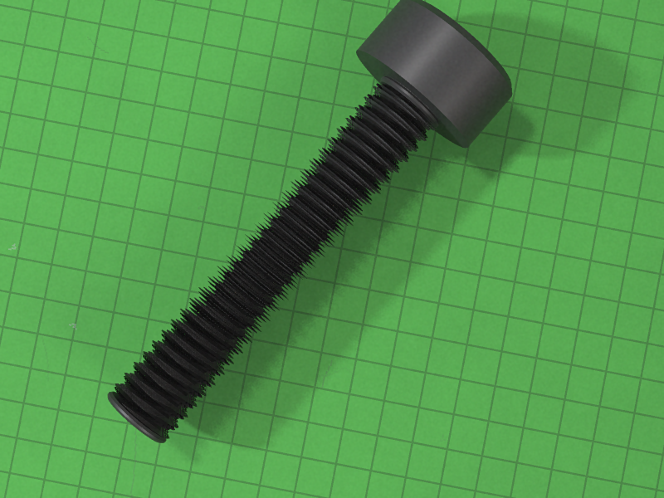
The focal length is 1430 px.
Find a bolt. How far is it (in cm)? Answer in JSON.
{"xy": [406, 104], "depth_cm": 35.8}
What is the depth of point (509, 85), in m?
0.358
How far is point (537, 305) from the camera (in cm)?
38.3
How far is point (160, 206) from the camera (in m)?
0.385
